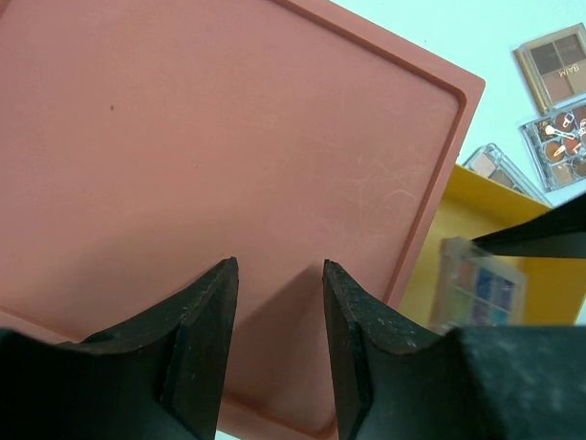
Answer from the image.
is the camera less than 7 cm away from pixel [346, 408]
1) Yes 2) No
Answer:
2)
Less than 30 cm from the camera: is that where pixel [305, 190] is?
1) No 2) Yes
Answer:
2)
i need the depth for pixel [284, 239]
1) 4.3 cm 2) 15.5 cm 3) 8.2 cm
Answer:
2)
